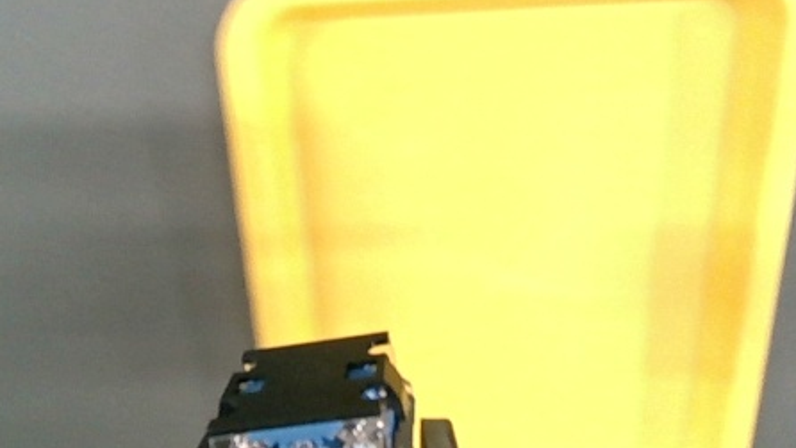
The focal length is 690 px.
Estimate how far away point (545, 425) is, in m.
0.41
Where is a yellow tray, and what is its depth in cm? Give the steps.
Location: (518, 163)
Endpoints: (246, 267), (786, 238)
Span in the image = √((786 - 246)² + (267 - 238)²) = 541 px
True span ≈ 26.8 cm
Depth = focal length · true span / span in the image = 690 · 26.8 / 541 = 34.2 cm
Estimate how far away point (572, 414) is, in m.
0.41
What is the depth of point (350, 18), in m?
0.33
